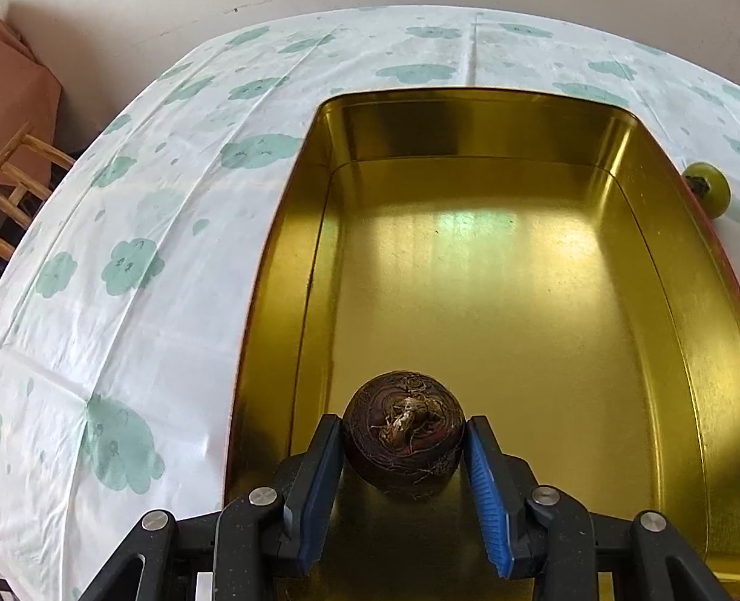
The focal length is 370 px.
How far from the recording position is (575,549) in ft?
0.169

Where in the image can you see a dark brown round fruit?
(403, 439)

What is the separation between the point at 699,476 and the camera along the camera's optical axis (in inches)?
3.80

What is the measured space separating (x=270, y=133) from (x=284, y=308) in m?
0.183

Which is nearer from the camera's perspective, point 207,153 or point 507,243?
point 507,243

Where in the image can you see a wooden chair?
(7, 185)

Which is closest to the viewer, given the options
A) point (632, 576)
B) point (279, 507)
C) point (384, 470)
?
point (632, 576)

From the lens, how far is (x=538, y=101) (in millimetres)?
165

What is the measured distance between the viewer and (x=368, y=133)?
0.636ft

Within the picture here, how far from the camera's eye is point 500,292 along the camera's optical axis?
0.158m

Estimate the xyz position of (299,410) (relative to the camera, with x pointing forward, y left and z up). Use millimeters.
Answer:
(141, 29, -43)

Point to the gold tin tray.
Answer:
[734,378]

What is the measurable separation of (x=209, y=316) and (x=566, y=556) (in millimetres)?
175

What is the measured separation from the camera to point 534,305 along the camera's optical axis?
0.501 ft

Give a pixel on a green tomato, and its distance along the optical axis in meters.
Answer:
(708, 188), 0.146 meters

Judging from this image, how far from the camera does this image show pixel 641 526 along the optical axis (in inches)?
2.08

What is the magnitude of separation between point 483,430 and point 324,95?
0.285 metres

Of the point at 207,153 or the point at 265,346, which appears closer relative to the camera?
the point at 265,346

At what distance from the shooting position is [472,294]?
0.160m

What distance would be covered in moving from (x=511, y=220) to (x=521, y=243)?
15 millimetres

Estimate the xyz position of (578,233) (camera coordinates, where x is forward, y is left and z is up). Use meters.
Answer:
(0.170, -0.107, 0.037)
